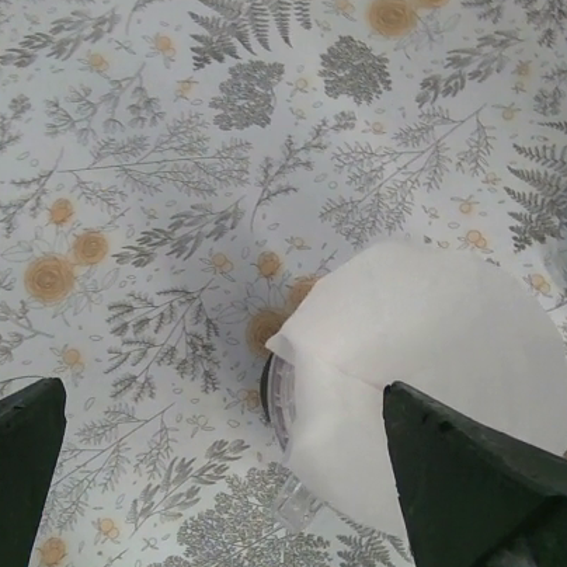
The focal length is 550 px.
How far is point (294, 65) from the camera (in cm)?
45.4
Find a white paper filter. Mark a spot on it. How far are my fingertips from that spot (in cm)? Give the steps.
Where the fingertips would meet: pixel (221, 392), depth ≈ 14.9 cm
White paper filter: pixel (439, 322), depth ≈ 20.1 cm
Ahead = object depth - fingertip depth = 20.1 - 14.9 = 5.2 cm
Right of the fingertips ≈ 8.0 cm
Down from the fingertips ≈ -1.9 cm
Distance = √(ahead² + right² + down²) = √(5.2² + 8.0² + (-1.9)²) = 9.7 cm
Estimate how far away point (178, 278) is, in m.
0.43
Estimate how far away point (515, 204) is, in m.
0.44
